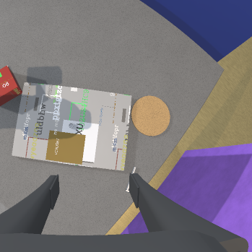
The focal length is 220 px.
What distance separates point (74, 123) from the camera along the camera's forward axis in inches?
17.47

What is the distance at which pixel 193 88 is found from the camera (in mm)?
526

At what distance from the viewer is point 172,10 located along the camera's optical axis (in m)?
0.665

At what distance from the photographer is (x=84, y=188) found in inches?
17.29

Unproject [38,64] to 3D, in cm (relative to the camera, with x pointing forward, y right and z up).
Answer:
(45.7, -19.3, 14.2)

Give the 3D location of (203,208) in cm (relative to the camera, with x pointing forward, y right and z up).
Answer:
(72.7, 28.8, -29.0)

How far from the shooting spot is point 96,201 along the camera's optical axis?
440 mm

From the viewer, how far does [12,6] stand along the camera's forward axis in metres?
0.465

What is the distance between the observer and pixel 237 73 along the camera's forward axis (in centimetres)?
148.3

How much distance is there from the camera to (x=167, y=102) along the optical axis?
505 mm

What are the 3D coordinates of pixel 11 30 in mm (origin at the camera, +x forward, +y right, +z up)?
(455, -271, 239)

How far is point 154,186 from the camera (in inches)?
48.47
